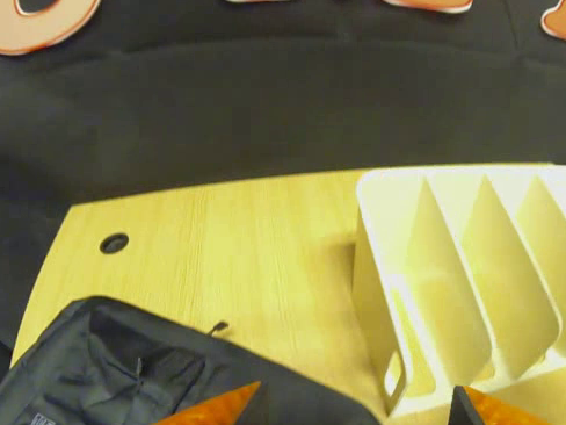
* **sensor-to-surface at [204, 215] distance:** 65.3 cm
* **the surface at [96, 407]/the surface at [147, 14] farther from lens:** the surface at [147, 14]
* **viewer distance to the surface at [383, 53]:** 53.8 cm
* **camera depth of the surface at [363, 88]:** 59.4 cm
